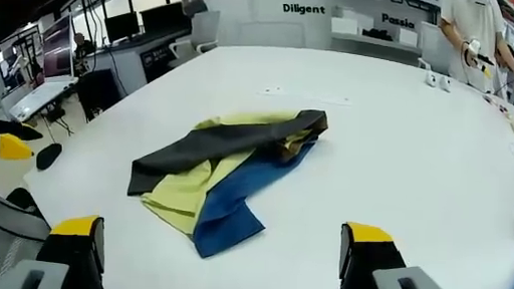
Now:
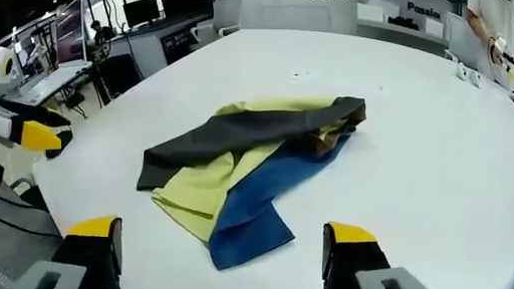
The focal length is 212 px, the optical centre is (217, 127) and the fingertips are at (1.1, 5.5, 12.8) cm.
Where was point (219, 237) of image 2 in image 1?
[201, 231]
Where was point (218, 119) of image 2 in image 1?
[196, 133]
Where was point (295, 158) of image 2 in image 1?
[264, 163]
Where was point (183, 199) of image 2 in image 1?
[168, 201]
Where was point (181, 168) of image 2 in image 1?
[165, 175]
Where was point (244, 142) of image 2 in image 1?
[220, 152]
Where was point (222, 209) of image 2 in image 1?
[202, 207]
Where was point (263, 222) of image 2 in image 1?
[237, 217]
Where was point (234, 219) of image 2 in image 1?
[213, 215]
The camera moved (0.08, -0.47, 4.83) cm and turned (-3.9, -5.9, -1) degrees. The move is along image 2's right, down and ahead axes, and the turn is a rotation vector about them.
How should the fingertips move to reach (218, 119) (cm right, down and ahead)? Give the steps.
In image 1: (196, 133)
Lens distortion: small
Without the rotation = (196, 133) rotated by (3.9, 5.9, 1) degrees = (218, 118)
Parallax in y = 118 - 119 = -1 px, too small to triangulate
Estimated depth ≈ 35.1 cm
Right of the camera = (x - centre x) * depth / focal length = (218 - 217) * 35.1 / 212 = 0.2 cm
Down from the camera = (y - centre y) * depth / focal length = (119 - 127) * 35.1 / 212 = -1.3 cm
Offset = (right, down, depth) - fingertips = (0.2, -1.3, 35.1) - (1.1, 5.5, 12.8) = (-0.9, -6.8, 22.3) cm
Would closing now pinch that exact spot? no
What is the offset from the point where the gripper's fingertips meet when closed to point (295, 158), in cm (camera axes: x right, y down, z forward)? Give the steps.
In image 1: (264, 163)
Lens distortion: small
Without the rotation = (264, 163) rotated by (3.9, 5.9, 1) degrees = (286, 150)
Parallax in x = 286 - 295 = -9 px, too small to triangulate
Estimated depth ≈ 28.2 cm
Right of the camera ≈ 10.9 cm
Down from the camera ≈ 4.4 cm
Offset = (right, down, depth) - fingertips = (10.9, 4.4, 28.2) - (1.1, 5.5, 12.8) = (9.8, -1.1, 15.4) cm
Would closing now pinch that exact spot? no
